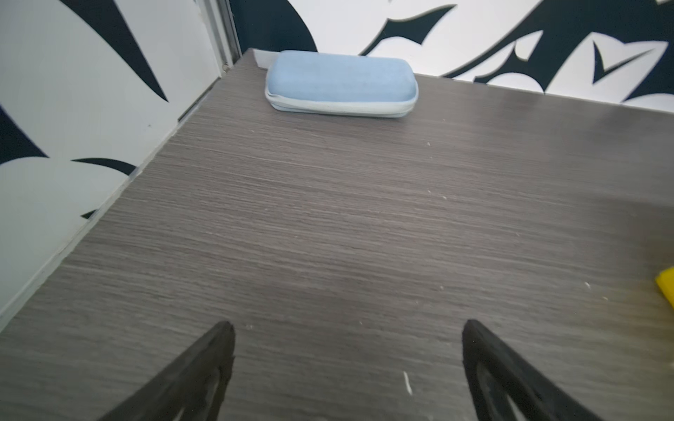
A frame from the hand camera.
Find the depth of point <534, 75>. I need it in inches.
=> 15.0 in
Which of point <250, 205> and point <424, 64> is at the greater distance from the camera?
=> point <424, 64>
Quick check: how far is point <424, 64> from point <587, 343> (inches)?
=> 15.1 in
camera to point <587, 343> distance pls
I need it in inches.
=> 6.1 in
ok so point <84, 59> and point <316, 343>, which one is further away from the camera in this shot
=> point <84, 59>
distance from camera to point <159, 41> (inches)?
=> 11.3 in
